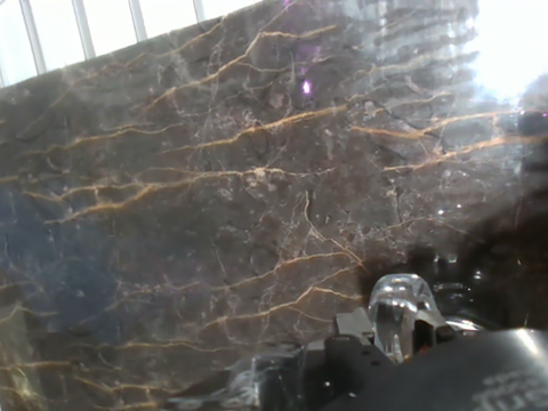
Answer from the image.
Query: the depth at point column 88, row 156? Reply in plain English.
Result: Looks like 35.9 centimetres.
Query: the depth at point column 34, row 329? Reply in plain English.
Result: Looks like 42.2 centimetres.
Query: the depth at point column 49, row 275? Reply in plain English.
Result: Looks like 40.1 centimetres.
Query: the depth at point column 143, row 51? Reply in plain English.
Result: Looks like 32.3 centimetres.
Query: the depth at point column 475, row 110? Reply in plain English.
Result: Looks like 24.6 centimetres.
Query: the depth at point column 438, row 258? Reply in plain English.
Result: Looks like 26.8 centimetres.
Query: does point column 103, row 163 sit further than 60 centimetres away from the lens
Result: Nope.
